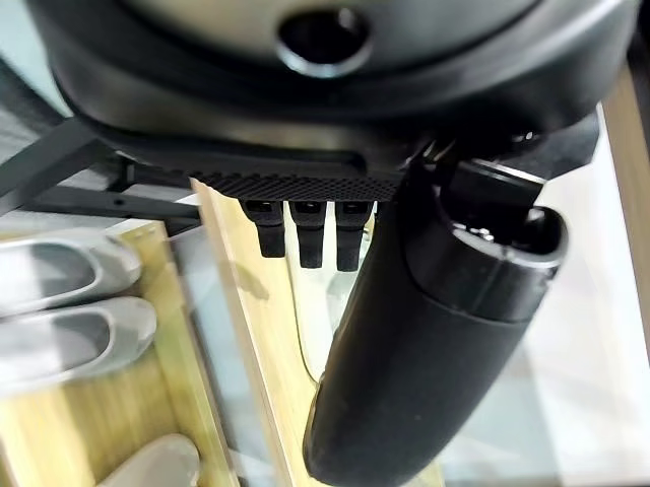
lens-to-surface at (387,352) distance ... 7.0 centimetres
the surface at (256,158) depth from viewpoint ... 6.1 centimetres
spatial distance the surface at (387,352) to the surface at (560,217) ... 4.5 centimetres
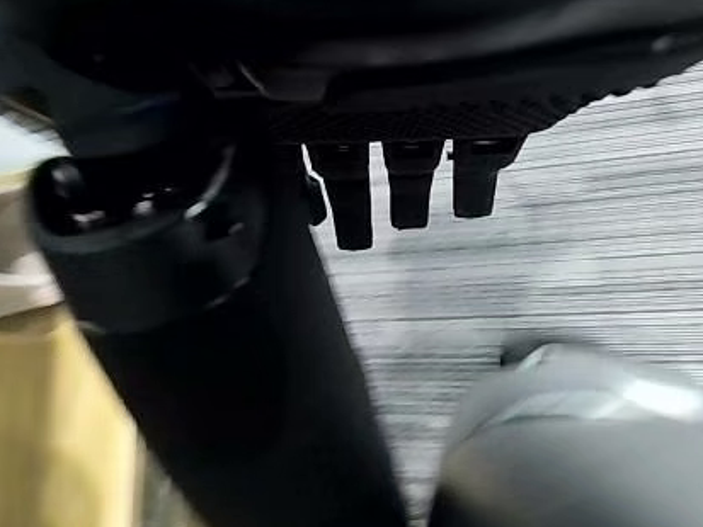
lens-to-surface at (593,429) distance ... 9.7 centimetres
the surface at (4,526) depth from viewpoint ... 39.7 centimetres
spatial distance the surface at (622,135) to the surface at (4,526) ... 73.0 centimetres
